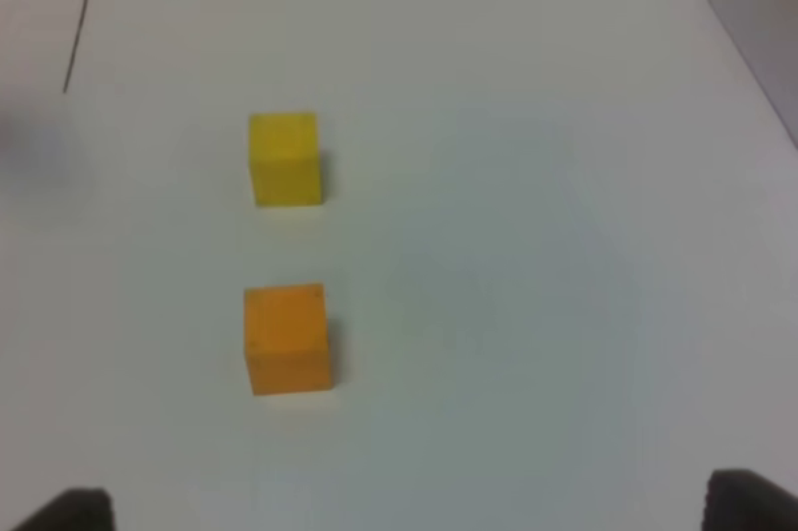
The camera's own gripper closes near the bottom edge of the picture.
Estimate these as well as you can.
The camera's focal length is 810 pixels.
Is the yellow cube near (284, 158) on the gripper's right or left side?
left
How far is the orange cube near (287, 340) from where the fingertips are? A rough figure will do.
about 11 inches
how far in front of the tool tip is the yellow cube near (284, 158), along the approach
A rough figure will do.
about 14 inches
